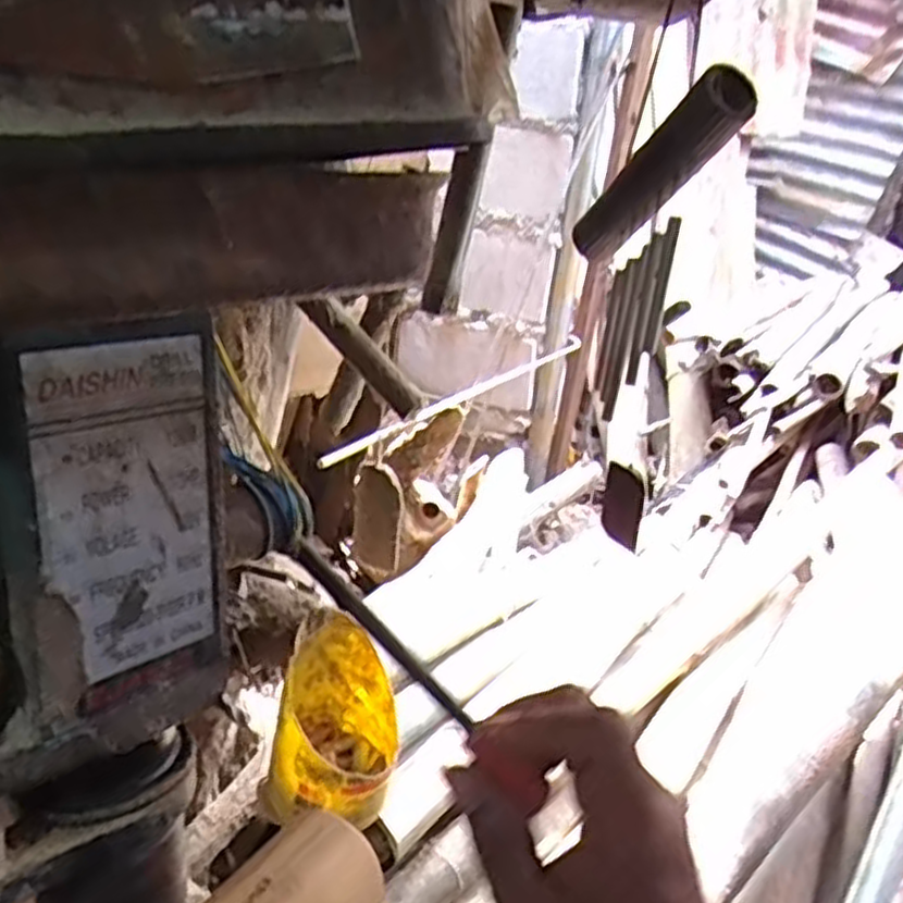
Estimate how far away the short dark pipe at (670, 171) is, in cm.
57.0
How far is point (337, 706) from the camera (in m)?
0.581
